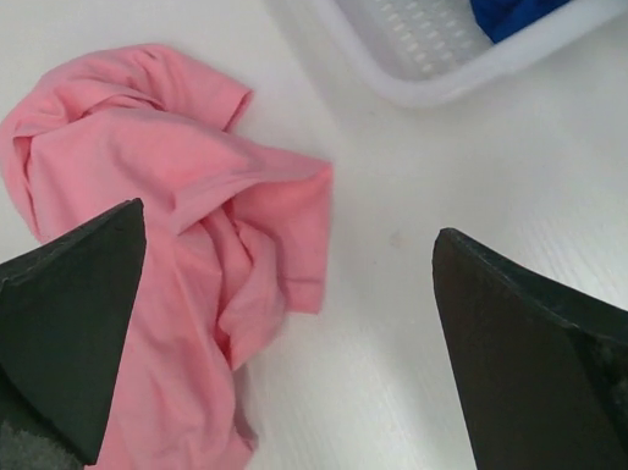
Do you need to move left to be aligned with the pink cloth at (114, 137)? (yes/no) yes
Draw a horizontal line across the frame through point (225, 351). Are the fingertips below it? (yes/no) No.
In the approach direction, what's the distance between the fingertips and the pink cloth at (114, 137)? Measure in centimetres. That'd be 17.1 centimetres.
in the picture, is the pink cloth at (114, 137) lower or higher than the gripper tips In the picture, the pink cloth at (114, 137) appears higher than the gripper tips.
